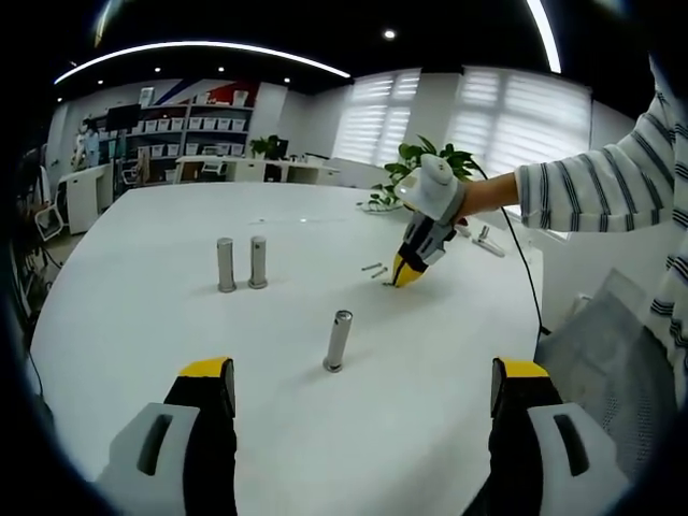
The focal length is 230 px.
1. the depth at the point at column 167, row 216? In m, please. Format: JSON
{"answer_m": 0.397}
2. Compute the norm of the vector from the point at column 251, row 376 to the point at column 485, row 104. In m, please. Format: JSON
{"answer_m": 3.075}
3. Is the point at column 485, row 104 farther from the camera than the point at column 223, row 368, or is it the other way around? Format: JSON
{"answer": "point at column 485, row 104"}
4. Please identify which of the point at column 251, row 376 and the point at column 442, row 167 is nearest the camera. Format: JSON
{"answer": "point at column 251, row 376"}
